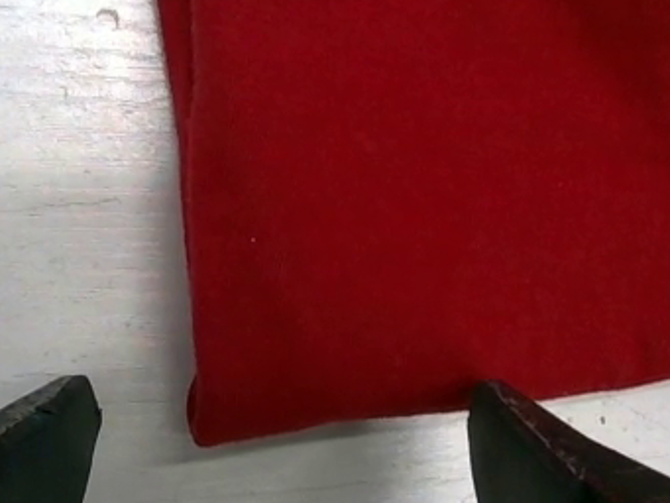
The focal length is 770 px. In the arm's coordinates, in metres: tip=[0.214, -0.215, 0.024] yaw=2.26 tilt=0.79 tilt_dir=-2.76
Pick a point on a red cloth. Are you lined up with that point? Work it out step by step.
Red cloth: at (553, 112)
Spot straight below the gripper: (271, 388)
Offset right in the image ≈ 0.063 m
Offset up in the image ≈ 0.056 m
Image right, in the arm's axes = (cos(yaw), sin(yaw)) = (cos(2.26), sin(2.26)) = (-0.636, 0.772)
Image up, in the arm's axes = (-sin(yaw), cos(yaw)) = (-0.772, -0.636)
Move = offset right * image right + offset up * image up = 0.063 * (-0.636, 0.772) + 0.056 * (-0.772, -0.636) = (-0.083, 0.013) m
Target = tip + move = (0.214, -0.215) + (-0.083, 0.013) = (0.131, -0.202) m
Distance to move = sqrt((-0.083)^2 + 0.013^2) = 0.084 m
Lined up (within 0.02 m)? 0.084 >= 0.02, so no
